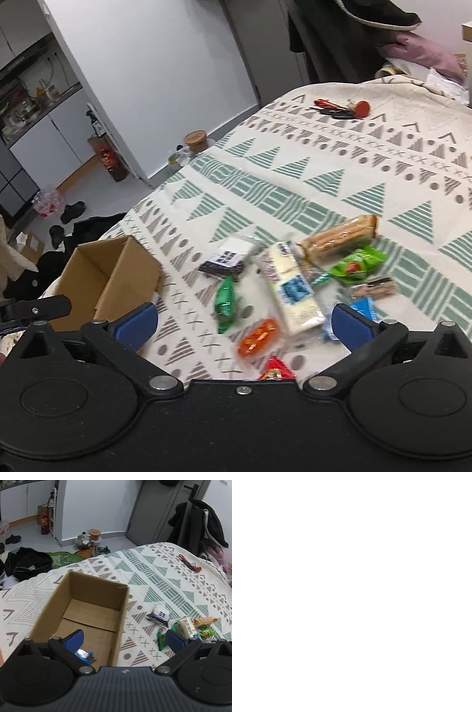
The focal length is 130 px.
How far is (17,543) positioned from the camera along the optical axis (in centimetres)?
119.4

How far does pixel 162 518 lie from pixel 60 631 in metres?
1.459

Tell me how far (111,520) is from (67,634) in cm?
151.0

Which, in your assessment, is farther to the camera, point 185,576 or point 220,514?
point 220,514

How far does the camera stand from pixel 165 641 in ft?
0.991

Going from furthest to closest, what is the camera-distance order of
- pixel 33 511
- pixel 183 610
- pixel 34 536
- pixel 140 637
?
pixel 33 511 > pixel 34 536 > pixel 183 610 > pixel 140 637

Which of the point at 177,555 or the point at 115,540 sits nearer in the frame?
the point at 177,555

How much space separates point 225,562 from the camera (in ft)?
2.454

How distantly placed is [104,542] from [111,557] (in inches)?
43.88

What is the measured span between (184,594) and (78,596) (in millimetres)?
380

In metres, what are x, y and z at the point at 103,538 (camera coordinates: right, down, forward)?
(-0.167, -0.720, 1.543)

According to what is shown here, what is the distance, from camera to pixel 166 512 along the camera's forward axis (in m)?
1.147

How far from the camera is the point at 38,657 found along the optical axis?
0.063 metres

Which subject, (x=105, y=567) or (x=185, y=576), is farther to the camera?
(x=185, y=576)

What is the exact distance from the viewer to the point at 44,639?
233 mm

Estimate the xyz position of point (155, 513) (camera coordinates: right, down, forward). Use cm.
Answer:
(43.7, -93.8, 125.1)

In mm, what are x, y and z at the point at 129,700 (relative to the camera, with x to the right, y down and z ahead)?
(5, 40, 40)

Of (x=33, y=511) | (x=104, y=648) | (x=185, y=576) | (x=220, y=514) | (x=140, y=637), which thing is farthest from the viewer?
(x=33, y=511)

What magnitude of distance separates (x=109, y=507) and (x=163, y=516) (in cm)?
60.7

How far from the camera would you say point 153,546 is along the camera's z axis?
26.48 inches

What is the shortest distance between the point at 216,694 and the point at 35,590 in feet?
1.404

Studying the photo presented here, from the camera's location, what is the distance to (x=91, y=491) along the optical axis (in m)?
0.995

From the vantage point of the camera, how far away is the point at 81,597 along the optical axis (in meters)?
0.357
